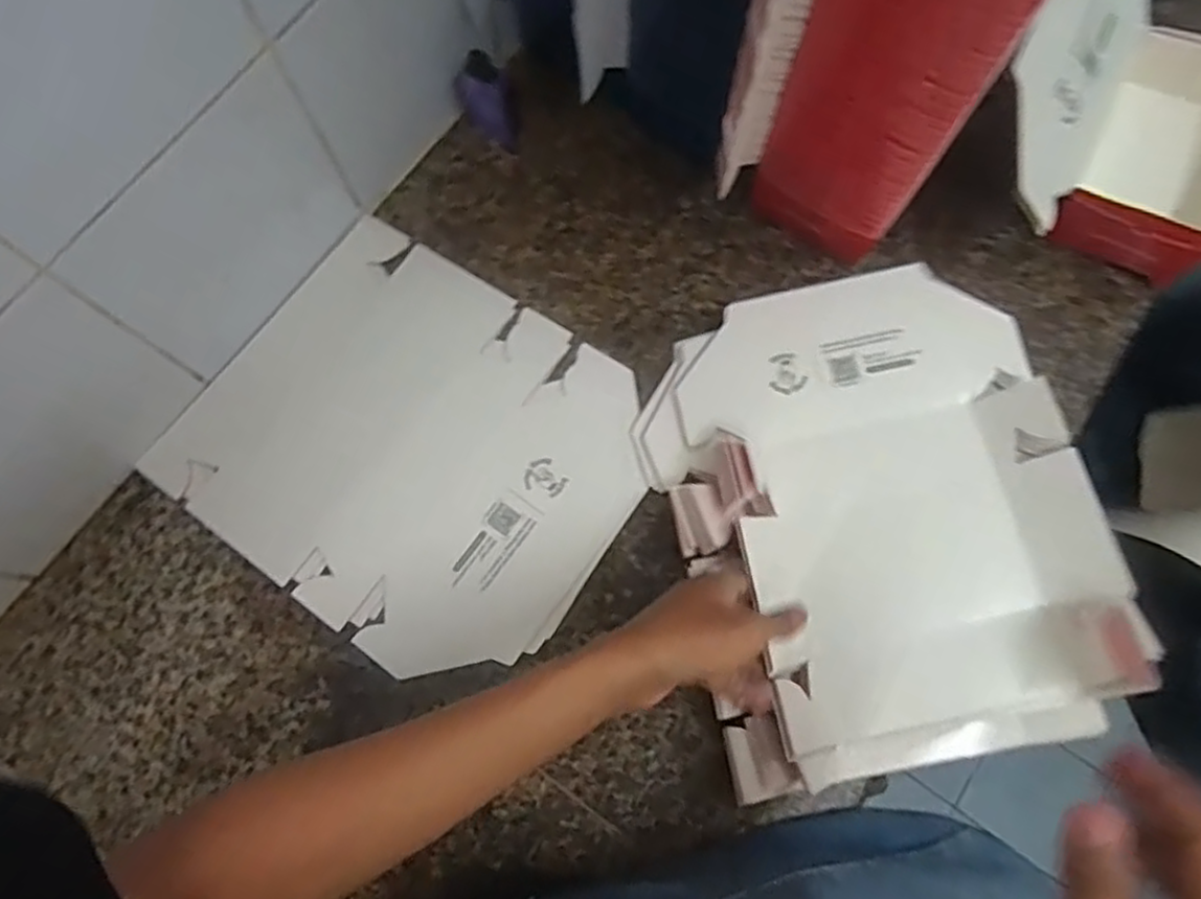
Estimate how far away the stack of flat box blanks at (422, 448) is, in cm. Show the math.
Opposite edges: (260, 331), (581, 590)
Actual span ≈ 33.9 cm
Span in the image = √((581 - 260)² + (590 - 331)²) = 412 px
Focal length ≈ 770 px
Depth = focal length × actual span / span in the image = 770 × 33.9 / 412 = 63.4 cm
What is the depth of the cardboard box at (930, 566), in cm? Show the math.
Opposite edges: (832, 280), (972, 758)
Actual span ≈ 37.4 cm
Span in the image = √((972 - 832)² + (758 - 280)²) = 498 px
Depth = focal length × actual span / span in the image = 770 × 37.4 / 498 = 57.8 cm
